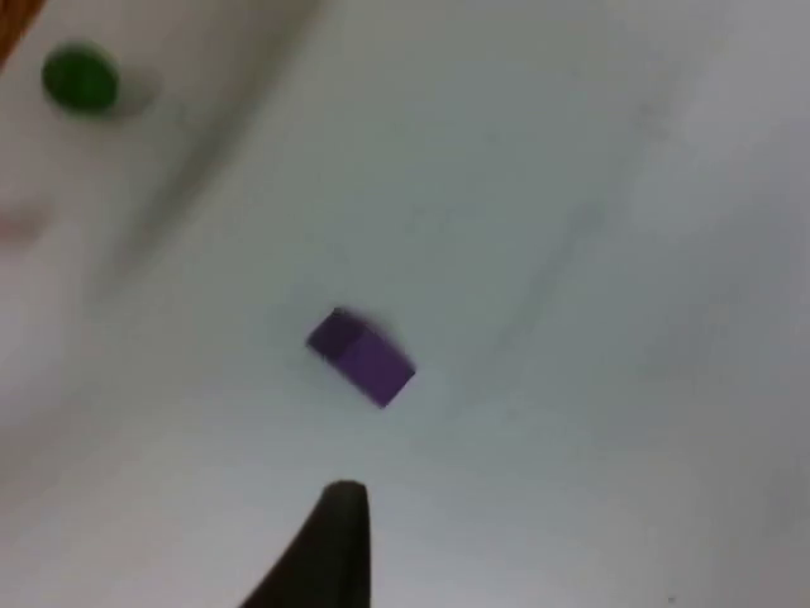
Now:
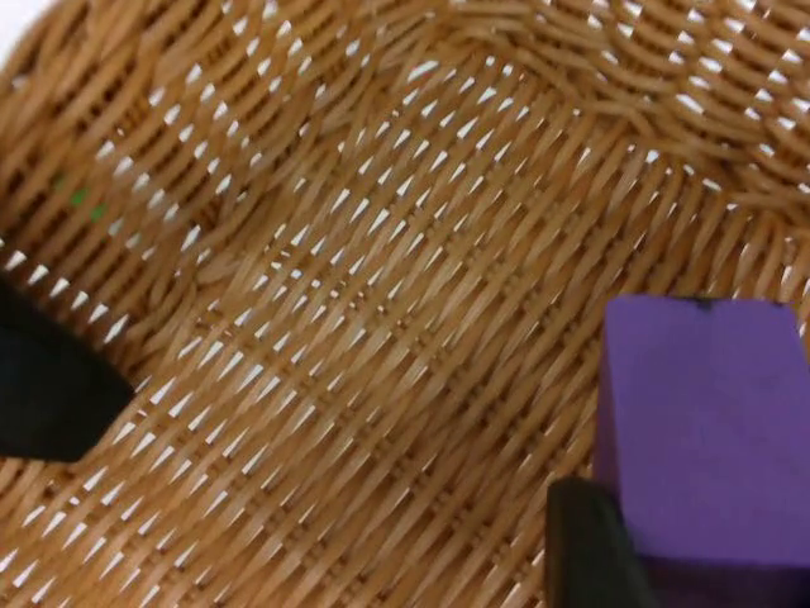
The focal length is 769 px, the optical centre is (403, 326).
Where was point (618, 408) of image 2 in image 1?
moved
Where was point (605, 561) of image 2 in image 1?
on the gripper
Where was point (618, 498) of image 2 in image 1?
on the gripper
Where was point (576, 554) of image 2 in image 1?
on the gripper
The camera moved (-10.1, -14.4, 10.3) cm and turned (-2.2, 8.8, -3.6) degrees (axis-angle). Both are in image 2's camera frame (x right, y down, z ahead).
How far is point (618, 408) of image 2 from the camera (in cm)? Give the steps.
Same point in image 1: it moved, so can't triangulate
Depth ≈ 11.1 cm
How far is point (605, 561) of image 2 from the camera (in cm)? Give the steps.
Same point in image 1: it moves with the camera, so can't triangulate
Depth ≈ 8.9 cm
